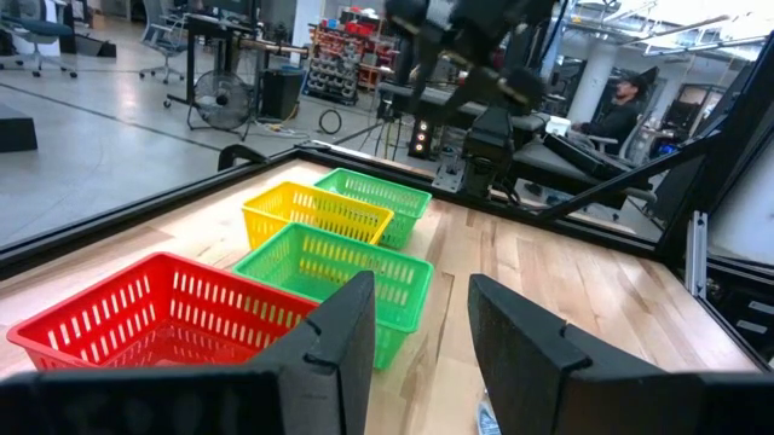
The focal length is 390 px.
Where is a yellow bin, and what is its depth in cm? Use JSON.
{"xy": [294, 203], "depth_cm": 56.4}
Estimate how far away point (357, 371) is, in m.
0.077
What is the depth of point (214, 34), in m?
3.410
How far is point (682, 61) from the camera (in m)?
3.790
